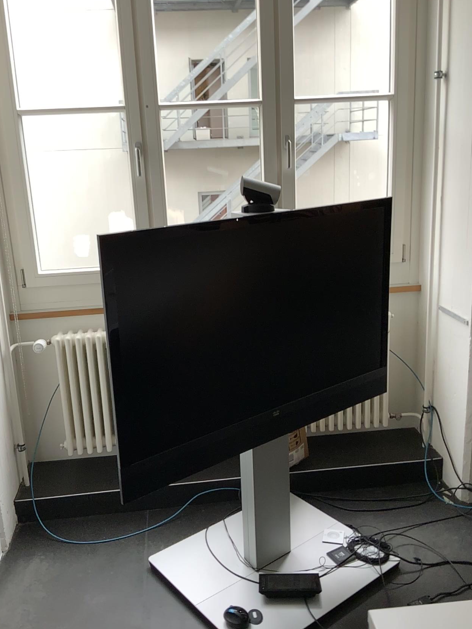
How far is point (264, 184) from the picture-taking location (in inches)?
83.2

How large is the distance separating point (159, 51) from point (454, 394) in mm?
2021

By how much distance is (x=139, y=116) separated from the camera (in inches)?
105

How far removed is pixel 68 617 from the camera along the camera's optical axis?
2188mm

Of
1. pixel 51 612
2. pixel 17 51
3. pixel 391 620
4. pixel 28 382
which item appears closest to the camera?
pixel 391 620

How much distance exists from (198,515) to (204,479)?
219 mm

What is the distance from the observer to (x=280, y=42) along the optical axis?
269 cm

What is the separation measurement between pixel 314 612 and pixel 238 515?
2.08ft

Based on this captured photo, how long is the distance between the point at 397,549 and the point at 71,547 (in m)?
1.35

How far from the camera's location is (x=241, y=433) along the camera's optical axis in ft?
7.05

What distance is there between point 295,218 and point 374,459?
1.43 metres

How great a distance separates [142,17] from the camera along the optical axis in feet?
8.43

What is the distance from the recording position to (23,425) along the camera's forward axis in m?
3.01

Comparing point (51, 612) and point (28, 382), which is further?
point (28, 382)

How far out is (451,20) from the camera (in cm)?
241

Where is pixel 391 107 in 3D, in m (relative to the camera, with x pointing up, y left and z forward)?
(0.99, -0.75, 2.88)

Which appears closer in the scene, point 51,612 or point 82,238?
point 51,612

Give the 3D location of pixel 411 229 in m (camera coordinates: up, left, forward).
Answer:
(0.42, -0.87, 3.00)

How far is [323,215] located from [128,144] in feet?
3.37

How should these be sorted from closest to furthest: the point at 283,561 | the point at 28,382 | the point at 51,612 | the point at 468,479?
the point at 51,612
the point at 283,561
the point at 468,479
the point at 28,382

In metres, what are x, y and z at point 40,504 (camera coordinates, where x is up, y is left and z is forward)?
(-0.88, 0.91, 2.81)

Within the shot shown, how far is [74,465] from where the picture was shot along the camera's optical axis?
293 cm
